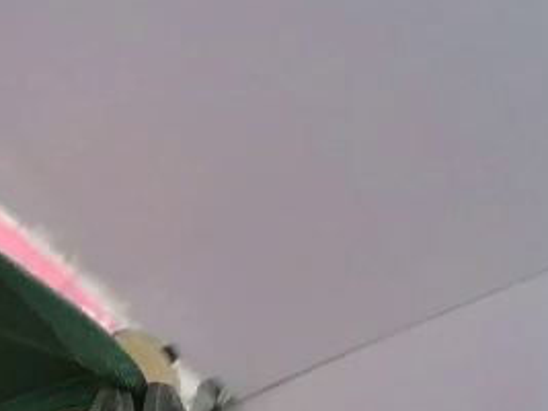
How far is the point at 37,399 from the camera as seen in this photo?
0.16 meters

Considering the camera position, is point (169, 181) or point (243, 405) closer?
point (169, 181)

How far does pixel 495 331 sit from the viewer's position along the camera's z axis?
0.69 m

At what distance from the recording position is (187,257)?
2.570 ft

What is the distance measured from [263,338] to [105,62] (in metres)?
0.32

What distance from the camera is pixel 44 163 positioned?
747mm

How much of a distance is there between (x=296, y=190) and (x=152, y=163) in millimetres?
130

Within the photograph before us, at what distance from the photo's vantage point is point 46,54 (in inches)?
26.76

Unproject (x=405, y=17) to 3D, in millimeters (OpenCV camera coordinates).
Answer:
(90, -130, 606)

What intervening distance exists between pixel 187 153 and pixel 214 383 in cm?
29.9

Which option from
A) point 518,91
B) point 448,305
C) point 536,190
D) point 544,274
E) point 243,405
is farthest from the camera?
point 243,405

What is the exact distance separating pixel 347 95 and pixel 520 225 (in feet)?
0.57

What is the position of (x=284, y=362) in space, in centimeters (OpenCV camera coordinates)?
(1.0, 16.4, 84.1)

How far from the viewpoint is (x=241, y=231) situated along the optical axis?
75.1cm

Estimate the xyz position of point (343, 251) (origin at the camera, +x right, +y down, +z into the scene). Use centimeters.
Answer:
(6.0, 4.2, 74.0)

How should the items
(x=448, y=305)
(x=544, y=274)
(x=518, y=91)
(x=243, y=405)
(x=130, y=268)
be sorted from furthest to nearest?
(x=243, y=405)
(x=130, y=268)
(x=448, y=305)
(x=544, y=274)
(x=518, y=91)

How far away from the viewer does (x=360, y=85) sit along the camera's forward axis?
0.64m

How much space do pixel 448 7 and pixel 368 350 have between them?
0.34 m

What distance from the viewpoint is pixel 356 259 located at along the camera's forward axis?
0.74 meters

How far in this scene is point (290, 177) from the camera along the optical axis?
0.70 m

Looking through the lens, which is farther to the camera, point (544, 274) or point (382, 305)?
point (382, 305)

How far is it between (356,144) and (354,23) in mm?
101

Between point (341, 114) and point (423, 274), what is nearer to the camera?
point (341, 114)
